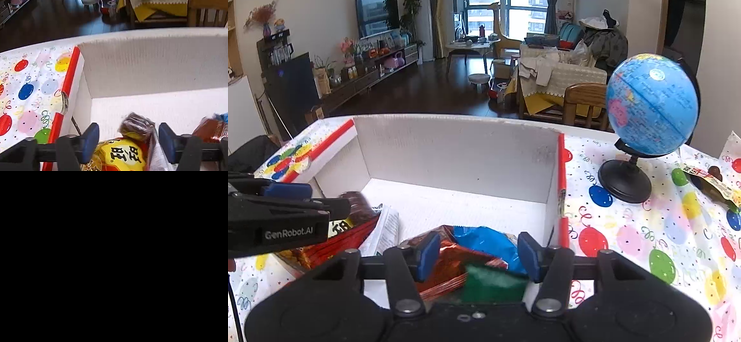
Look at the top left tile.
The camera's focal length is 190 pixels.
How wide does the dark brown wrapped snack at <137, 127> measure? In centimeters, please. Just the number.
3.8

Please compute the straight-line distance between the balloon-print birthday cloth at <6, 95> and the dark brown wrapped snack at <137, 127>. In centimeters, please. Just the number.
30.4

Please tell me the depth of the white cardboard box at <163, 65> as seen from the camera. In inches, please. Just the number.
11.1

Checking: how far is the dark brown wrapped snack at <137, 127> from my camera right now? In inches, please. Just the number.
7.8

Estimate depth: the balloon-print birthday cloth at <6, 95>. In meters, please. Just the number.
0.338

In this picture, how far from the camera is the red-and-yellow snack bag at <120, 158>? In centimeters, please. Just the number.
17.1

